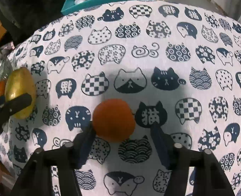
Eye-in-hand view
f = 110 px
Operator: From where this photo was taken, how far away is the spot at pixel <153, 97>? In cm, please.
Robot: It's roughly 13.5 cm from the lens.
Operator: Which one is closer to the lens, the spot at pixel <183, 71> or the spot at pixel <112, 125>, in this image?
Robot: The spot at pixel <112, 125>, by the look of it.
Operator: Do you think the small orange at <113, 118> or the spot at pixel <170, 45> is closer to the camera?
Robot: Pretty sure it's the small orange at <113, 118>.
